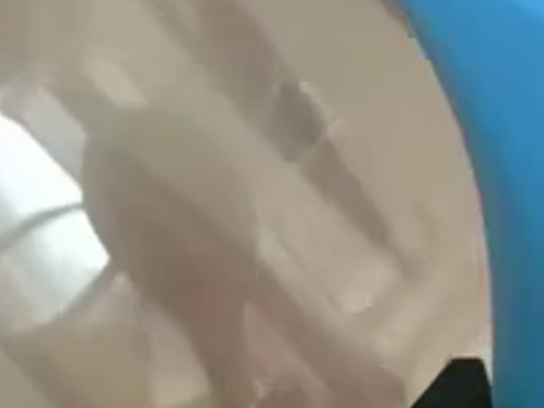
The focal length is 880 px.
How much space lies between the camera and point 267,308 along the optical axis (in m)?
0.178

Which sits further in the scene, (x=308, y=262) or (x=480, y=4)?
(x=308, y=262)

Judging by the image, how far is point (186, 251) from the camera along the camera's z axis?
6.99 inches

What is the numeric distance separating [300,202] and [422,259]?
2.9 cm

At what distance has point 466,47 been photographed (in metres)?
0.075

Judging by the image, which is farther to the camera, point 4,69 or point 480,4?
point 4,69

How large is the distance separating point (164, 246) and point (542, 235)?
109 mm

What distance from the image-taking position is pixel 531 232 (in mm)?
78

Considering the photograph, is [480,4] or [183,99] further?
[183,99]

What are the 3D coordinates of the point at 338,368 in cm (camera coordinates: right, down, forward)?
(1.4, 3.3, 17.9)

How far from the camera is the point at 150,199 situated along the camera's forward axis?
0.178 m

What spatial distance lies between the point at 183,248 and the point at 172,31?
4.4cm

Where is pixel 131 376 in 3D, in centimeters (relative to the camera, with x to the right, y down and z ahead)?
(-2.5, 3.2, 17.1)

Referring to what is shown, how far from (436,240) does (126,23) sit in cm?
7.6

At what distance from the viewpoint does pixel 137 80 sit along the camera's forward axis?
0.182m

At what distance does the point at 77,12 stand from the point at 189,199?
0.136 ft

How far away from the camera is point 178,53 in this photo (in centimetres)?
18.5

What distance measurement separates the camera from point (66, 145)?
0.581 feet

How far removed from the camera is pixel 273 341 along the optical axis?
0.177m

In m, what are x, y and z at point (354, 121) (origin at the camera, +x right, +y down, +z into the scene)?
(0.018, -0.018, 0.191)
